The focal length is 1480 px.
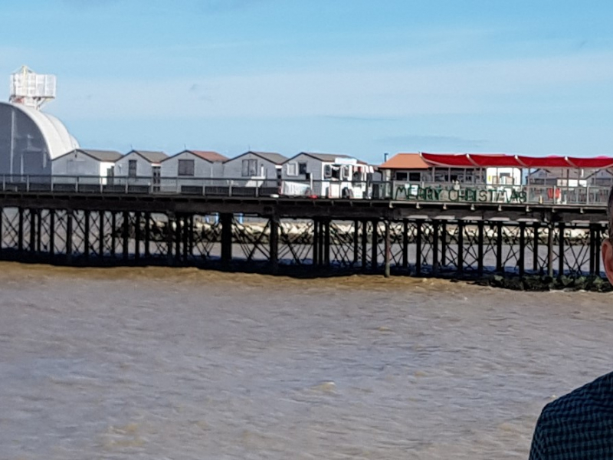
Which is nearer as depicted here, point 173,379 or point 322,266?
point 173,379

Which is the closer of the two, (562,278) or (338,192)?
(562,278)

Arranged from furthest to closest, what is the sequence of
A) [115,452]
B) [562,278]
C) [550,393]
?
[562,278] > [550,393] > [115,452]

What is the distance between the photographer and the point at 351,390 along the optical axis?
23633 millimetres

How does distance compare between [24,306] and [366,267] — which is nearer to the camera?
[24,306]

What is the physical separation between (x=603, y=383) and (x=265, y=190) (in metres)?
52.0

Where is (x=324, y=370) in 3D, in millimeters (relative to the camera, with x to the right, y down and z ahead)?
(323, 2503, 26395)

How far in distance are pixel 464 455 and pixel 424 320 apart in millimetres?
19092

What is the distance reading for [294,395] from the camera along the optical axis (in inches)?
905

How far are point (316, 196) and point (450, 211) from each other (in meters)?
5.99

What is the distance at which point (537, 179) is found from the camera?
63.4m

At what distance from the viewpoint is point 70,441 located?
18576 mm

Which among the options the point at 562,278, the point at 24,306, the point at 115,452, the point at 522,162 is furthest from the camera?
the point at 522,162

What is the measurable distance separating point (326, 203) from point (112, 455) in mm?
35700

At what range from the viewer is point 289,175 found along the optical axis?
7057cm

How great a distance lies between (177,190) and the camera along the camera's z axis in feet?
186

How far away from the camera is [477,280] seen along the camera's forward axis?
1986 inches

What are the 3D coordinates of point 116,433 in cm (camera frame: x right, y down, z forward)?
(-243, 261, 1926)

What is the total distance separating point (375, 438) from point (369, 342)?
496 inches

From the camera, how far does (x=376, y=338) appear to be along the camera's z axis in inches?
1275

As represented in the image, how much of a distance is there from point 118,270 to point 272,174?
16917 millimetres

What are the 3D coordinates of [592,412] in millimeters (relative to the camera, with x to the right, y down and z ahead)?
(549, 351, 2807)

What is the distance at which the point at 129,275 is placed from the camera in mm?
52267
